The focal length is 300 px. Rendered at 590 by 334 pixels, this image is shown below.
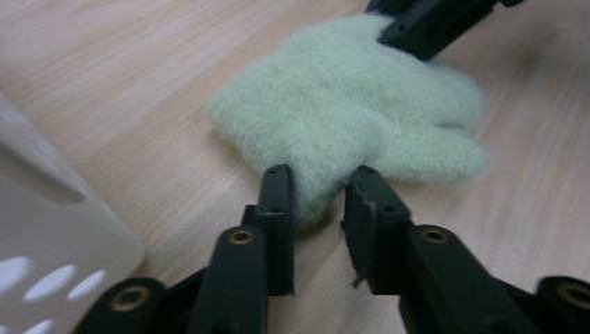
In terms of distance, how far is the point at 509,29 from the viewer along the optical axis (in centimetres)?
17.1

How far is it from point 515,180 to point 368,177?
0.291 ft

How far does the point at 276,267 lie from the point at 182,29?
12.8 cm

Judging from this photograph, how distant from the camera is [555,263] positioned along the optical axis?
0.117m

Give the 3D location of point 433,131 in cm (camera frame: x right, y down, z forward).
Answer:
(4.4, -1.1, 9.7)

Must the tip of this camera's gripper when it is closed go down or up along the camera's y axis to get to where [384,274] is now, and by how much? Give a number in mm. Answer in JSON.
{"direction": "down", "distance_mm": 18}

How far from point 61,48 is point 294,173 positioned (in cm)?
12.6

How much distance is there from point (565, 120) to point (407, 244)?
141mm

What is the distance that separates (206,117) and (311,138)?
5.7 cm

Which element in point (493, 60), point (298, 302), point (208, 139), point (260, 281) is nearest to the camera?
point (260, 281)

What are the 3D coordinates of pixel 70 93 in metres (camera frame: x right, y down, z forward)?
(-0.094, -0.031, 0.125)

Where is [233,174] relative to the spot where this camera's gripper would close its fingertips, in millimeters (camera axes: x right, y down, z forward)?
(-34, -5, 4)

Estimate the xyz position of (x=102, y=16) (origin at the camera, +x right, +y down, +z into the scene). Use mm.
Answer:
(-93, -73, 144)

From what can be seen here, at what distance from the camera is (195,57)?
14.0 centimetres

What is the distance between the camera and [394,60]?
10.5 cm

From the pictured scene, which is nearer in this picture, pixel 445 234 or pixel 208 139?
pixel 445 234

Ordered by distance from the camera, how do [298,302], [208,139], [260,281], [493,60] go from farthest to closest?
[493,60]
[208,139]
[298,302]
[260,281]

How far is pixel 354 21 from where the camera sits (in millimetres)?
118

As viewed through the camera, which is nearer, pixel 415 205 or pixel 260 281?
pixel 260 281

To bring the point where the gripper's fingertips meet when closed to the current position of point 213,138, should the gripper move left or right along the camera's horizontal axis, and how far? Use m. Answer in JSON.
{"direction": "left", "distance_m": 0.043}

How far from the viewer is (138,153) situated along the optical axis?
0.117m

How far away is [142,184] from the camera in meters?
0.113

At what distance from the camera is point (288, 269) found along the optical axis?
0.236ft

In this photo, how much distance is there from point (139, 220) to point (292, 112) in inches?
2.63

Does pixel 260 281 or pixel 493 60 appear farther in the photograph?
pixel 493 60

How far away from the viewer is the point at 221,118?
0.100 metres

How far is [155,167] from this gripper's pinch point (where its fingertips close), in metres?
0.064
